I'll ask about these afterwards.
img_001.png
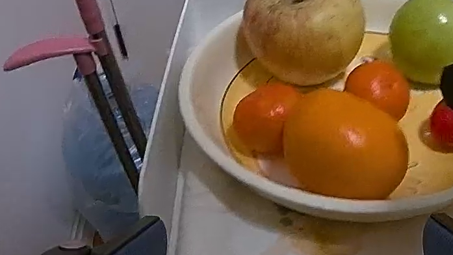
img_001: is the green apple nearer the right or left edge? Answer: right
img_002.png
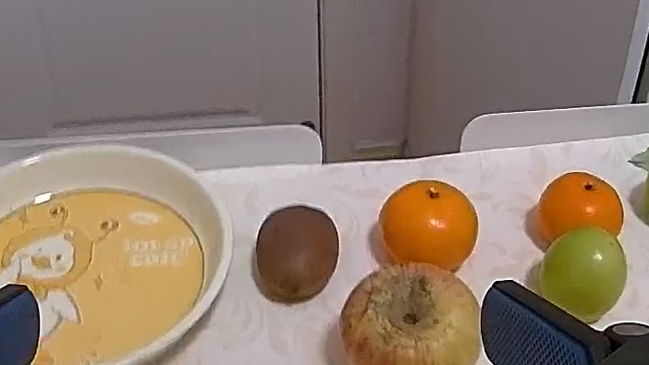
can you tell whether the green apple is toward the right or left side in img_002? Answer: right
